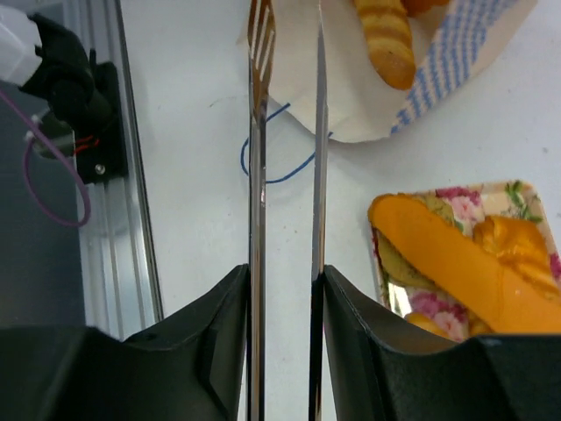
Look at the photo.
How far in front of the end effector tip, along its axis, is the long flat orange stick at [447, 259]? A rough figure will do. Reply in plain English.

The long flat orange stick at [447, 259]: 114 mm.

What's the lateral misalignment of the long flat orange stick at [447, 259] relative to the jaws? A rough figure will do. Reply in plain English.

Close to 169 mm to the right.

